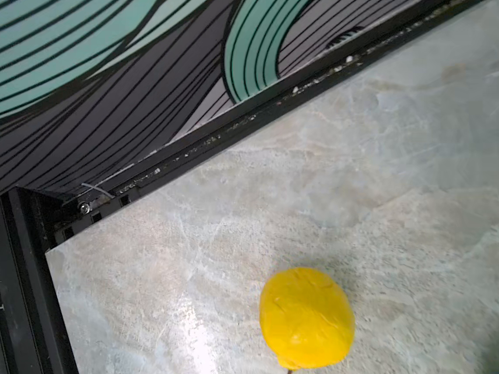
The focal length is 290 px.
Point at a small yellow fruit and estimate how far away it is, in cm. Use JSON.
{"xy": [307, 320], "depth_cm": 14.7}
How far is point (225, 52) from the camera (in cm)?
22.2
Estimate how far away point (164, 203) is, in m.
0.231
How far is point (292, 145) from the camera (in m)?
0.216
